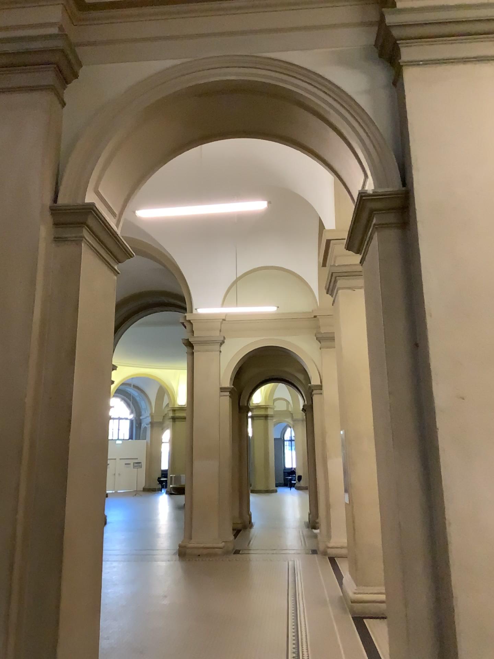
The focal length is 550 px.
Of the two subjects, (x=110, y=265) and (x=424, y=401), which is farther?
(x=110, y=265)

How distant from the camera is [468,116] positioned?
3.08 m

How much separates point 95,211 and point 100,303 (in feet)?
1.94

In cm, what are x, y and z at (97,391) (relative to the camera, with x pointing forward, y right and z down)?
(347, -94, 44)

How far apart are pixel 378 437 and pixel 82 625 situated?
78.3 inches

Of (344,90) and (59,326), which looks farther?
(344,90)

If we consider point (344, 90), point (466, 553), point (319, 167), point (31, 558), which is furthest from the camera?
point (319, 167)

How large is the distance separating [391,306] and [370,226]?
480mm

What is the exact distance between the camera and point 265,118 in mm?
3742

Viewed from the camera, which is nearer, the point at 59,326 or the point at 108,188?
the point at 59,326

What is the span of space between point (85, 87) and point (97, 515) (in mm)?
2718

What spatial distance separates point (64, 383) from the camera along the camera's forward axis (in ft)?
10.1

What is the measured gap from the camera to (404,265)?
3072 mm

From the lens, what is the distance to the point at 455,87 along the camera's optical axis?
3.13m

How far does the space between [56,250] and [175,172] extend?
137 cm

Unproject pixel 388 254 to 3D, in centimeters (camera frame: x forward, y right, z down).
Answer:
(322, 84, -40)

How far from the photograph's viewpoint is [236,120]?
3.83m

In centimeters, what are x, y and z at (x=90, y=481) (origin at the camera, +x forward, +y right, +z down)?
(330, -94, 96)

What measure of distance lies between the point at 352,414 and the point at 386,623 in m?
1.30

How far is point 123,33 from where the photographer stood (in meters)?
3.60

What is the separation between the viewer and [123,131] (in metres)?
3.52

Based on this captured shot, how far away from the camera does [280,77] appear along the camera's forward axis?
11.2ft

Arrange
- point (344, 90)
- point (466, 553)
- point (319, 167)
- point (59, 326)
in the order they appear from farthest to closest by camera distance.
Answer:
point (319, 167) → point (344, 90) → point (59, 326) → point (466, 553)
